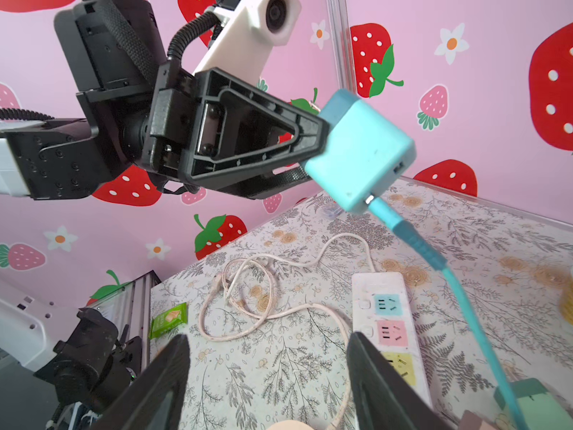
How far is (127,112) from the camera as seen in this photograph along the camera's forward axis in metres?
0.205

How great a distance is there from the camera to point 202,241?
2.305 ft

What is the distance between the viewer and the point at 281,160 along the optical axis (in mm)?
127

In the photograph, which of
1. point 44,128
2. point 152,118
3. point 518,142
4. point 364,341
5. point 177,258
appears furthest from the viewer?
point 177,258

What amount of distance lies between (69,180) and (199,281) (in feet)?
1.386

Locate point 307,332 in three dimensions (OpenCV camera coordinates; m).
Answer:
(0.032, 0.178, 0.401)

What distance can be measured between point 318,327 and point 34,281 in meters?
0.672

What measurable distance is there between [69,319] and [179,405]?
36.3 centimetres

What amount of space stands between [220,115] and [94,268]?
0.666 meters

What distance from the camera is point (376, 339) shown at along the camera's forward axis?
0.334 meters

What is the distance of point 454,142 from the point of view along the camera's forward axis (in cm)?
56.6

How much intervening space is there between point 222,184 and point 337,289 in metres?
0.364

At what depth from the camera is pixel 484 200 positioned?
1.833 feet

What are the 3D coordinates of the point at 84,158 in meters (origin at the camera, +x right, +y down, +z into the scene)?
(-0.166, -0.044, 0.185)

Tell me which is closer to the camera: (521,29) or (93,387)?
(93,387)

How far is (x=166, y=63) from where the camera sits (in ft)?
0.452

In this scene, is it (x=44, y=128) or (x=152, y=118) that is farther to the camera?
(x=44, y=128)

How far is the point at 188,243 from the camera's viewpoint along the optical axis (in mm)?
683

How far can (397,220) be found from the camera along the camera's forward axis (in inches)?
4.34

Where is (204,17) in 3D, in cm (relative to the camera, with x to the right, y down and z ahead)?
(-6.0, -13.5, 16.9)

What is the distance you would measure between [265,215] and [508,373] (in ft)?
1.949

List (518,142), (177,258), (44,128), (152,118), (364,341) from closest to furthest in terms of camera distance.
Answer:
(364,341) → (152,118) → (44,128) → (518,142) → (177,258)

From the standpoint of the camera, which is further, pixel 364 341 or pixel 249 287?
pixel 249 287
